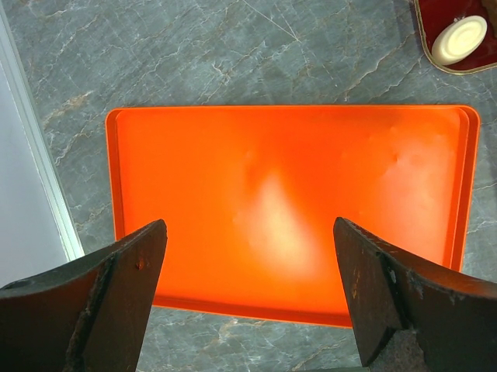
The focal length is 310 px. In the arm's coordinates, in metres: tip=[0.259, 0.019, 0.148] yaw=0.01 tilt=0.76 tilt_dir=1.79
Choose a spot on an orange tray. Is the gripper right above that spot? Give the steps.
Orange tray: pixel (249, 184)
Where the gripper would land: (280, 186)
Offset right in the image: about -0.029 m
Offset up in the image: about 0.001 m
Image right, in the arm's axes = (cos(yaw), sin(yaw)) = (cos(0.01), sin(0.01)) = (1.000, 0.010)
Image up, in the arm's axes = (-sin(yaw), cos(yaw)) = (-0.010, 1.000)
Move = offset right * image right + offset up * image up = -0.029 * (1.000, 0.010) + 0.001 * (-0.010, 1.000) = (-0.029, 0.001) m
Target = tip + move = (0.259, 0.019) + (-0.029, 0.001) = (0.230, 0.020) m
Distance to move = sqrt((-0.029)^2 + 0.001^2) = 0.029 m
Lined up (within 0.02 m)? 0.029 >= 0.02, so no
